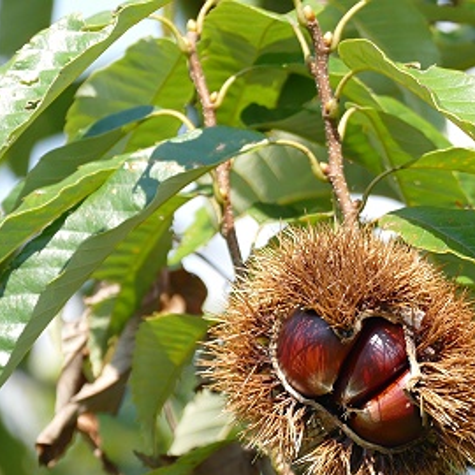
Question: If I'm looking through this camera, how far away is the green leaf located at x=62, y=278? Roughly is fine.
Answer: Roughly 60 cm from the viewpoint.

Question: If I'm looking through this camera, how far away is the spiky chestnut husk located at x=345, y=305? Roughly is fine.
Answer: I'd say 56 cm.

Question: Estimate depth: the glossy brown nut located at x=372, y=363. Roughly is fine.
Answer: I'd say 56 cm.

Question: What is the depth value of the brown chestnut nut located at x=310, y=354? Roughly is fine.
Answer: I'd estimate 57 cm.

